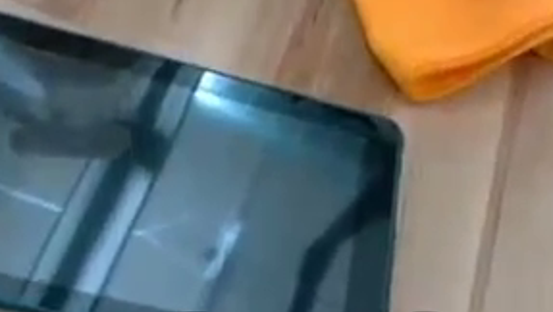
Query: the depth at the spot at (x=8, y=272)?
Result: 205mm or so.
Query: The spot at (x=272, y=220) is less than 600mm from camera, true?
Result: yes
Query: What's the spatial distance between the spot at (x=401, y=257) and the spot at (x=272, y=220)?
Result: I get 54mm.
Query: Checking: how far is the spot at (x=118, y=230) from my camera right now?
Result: Approximately 221mm.
